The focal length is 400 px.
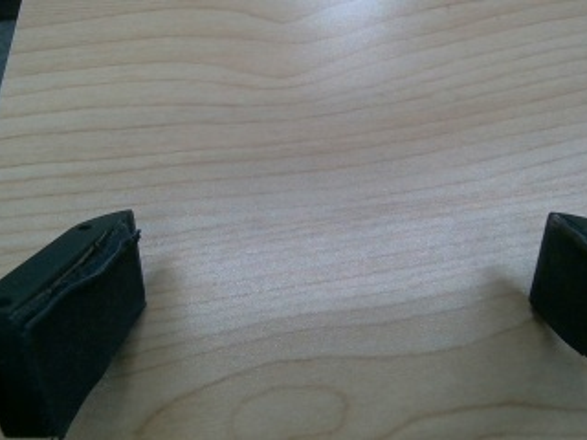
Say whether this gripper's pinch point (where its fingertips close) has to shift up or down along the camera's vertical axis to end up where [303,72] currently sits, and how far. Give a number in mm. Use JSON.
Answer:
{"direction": "up", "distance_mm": 49}

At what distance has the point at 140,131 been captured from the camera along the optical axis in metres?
0.119

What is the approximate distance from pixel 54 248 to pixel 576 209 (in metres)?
0.125

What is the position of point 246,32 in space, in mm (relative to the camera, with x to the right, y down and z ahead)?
(-16, -64, 135)

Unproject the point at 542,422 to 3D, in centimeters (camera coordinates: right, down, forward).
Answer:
(5.5, 4.5, 8.6)

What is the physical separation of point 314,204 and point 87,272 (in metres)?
0.059

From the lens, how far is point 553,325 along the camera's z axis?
0.086 meters

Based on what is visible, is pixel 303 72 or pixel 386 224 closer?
pixel 386 224

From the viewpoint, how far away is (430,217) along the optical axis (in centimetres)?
10.7

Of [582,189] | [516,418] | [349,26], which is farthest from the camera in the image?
[349,26]

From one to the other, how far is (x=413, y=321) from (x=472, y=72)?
0.274 ft

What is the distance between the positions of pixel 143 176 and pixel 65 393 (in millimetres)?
64

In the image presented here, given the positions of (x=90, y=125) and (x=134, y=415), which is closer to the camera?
(x=134, y=415)

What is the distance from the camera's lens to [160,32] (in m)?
0.136

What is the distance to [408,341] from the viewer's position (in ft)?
0.308

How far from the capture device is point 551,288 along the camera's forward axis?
0.080 meters

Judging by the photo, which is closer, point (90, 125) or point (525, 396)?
point (525, 396)

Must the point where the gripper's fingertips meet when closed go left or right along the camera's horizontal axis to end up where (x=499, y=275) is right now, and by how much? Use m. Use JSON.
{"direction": "right", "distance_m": 0.042}

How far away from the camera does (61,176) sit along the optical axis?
0.372ft

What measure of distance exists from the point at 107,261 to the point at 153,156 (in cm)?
5.1

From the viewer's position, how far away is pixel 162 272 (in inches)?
4.00

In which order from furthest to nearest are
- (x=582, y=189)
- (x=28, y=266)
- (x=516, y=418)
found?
(x=582, y=189) → (x=516, y=418) → (x=28, y=266)

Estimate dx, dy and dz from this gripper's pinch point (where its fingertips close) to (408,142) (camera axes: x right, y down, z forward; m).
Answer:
(0.023, -0.025, 0.005)

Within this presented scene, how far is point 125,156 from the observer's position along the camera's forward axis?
0.116 metres

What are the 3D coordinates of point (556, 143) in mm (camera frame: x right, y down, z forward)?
(77, -22, 116)

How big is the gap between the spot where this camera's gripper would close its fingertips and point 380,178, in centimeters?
2.0
